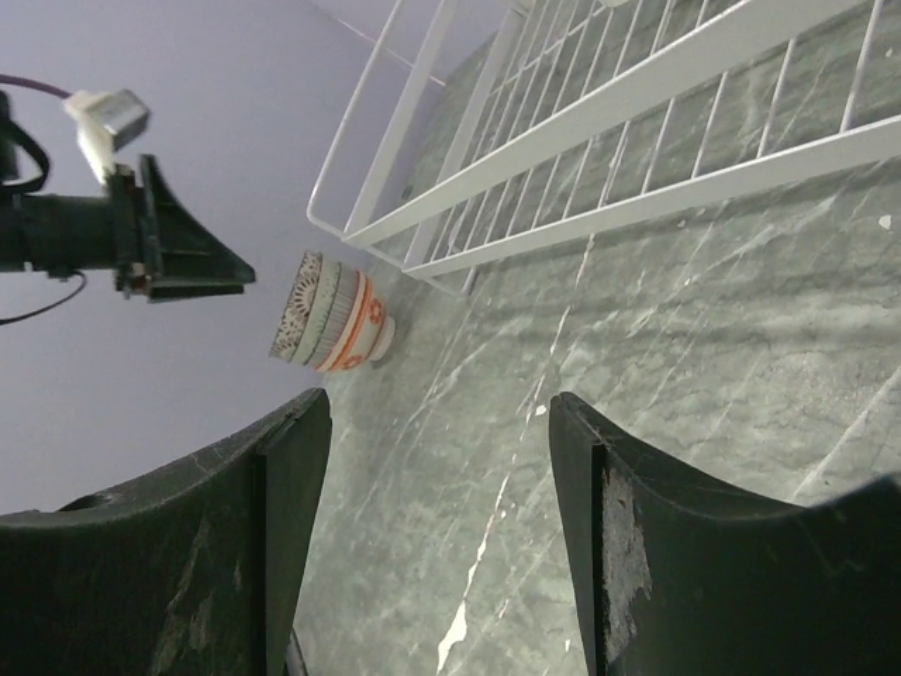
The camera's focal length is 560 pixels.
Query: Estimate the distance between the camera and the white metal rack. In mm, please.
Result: 183 millimetres
